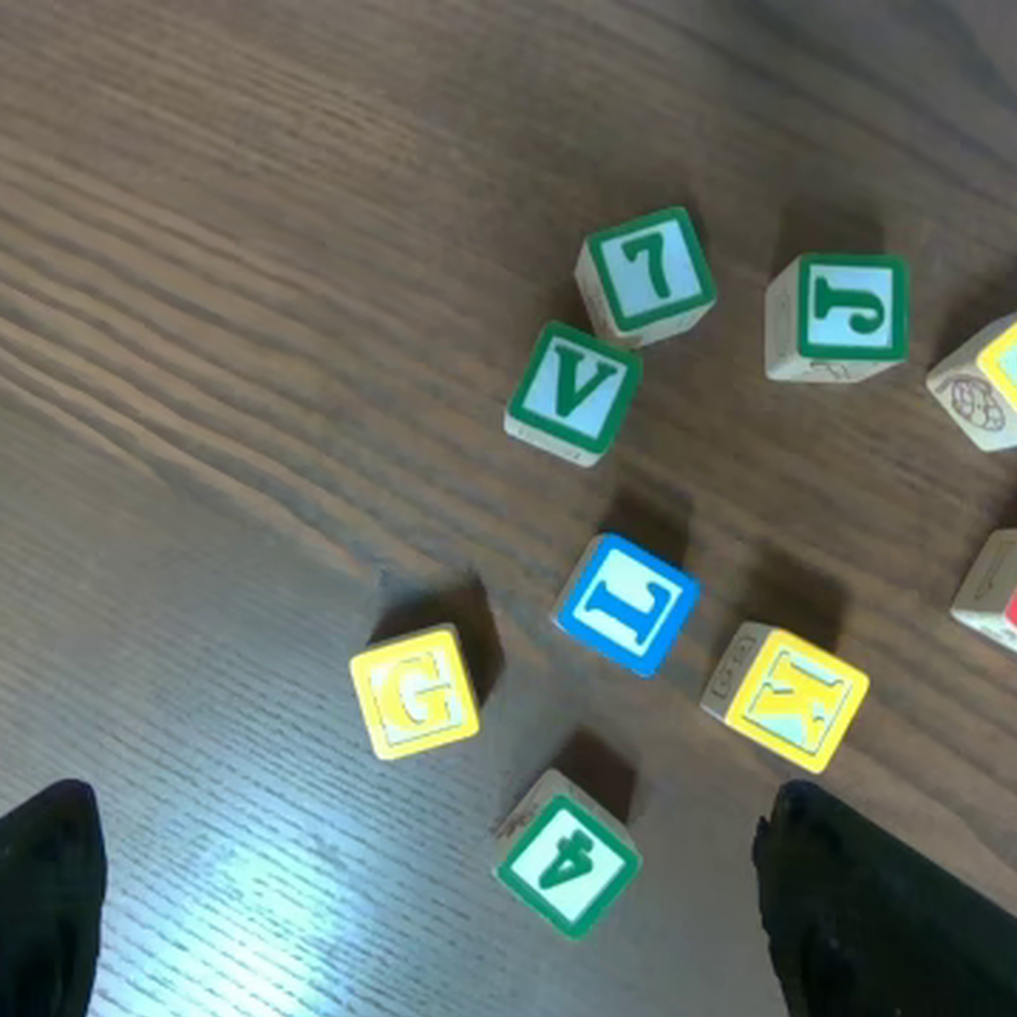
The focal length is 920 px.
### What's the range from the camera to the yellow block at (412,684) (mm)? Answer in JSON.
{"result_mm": 255}

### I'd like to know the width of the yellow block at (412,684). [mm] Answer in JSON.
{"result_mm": 30}

